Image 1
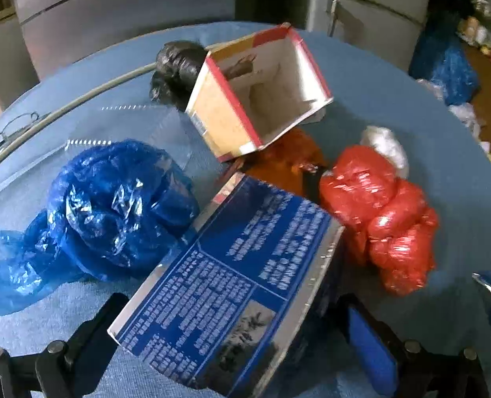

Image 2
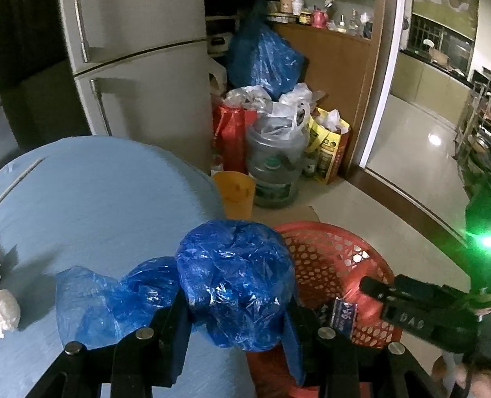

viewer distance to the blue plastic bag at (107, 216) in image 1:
8.4 cm
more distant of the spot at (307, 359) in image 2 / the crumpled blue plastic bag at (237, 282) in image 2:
The crumpled blue plastic bag at (237, 282) in image 2
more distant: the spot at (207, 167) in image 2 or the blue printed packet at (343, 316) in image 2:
The spot at (207, 167) in image 2
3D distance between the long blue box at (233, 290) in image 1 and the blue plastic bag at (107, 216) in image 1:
5.7 cm
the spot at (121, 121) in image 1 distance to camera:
21.4 cm
